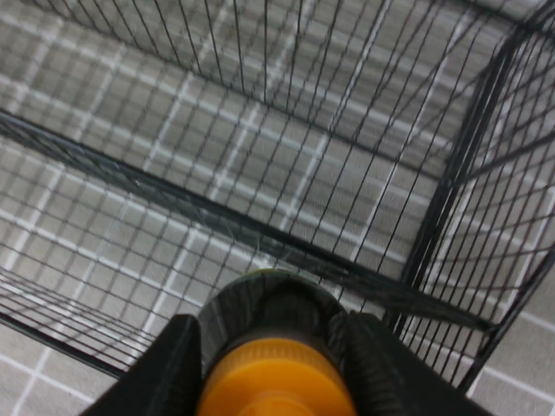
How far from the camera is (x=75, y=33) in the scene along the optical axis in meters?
0.34

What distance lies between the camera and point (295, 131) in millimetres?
341

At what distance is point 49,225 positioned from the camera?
329 millimetres

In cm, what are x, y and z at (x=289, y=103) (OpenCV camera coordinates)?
(0.8, -6.8, 34.3)

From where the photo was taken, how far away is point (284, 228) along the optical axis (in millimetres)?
332

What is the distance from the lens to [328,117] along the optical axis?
342 millimetres

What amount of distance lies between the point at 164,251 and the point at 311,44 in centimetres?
16.4

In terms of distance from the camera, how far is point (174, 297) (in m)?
0.32

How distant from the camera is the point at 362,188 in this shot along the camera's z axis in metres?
0.34

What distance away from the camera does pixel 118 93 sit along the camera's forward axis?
341 mm

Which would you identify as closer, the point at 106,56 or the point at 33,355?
the point at 33,355

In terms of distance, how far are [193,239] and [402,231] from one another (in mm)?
132

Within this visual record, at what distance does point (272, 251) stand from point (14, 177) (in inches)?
6.84

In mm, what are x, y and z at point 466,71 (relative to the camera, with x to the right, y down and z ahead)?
(122, -89, 349)

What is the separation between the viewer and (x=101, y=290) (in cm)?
32.1

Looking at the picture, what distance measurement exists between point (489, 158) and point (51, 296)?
29.1 cm

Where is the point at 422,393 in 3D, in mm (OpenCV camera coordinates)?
(22, 28, 81)

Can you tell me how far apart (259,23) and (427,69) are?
113 mm

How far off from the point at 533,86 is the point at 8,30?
345 mm
